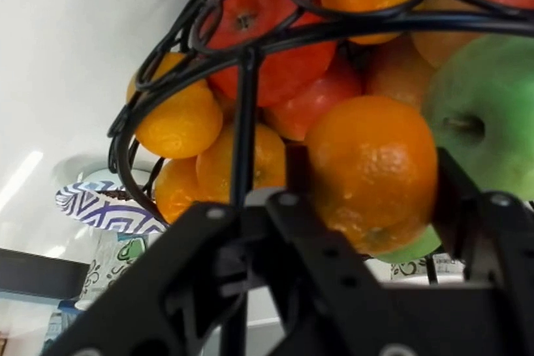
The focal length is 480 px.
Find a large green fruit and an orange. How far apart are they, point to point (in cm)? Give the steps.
Large green fruit: pixel (521, 104), depth ≈ 17.1 cm
Orange: pixel (369, 143), depth ≈ 15.0 cm
Offset in the image plane ≈ 6.0 cm
Depth offset = 17.1 − 15.0 = 2.1 cm
Distance = √(offset in the image plane² + depth offset²) = √(6.0² + 2.1²) = 6.4 cm
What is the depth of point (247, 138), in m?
0.154
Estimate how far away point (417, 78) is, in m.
0.252
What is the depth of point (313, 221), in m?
0.115
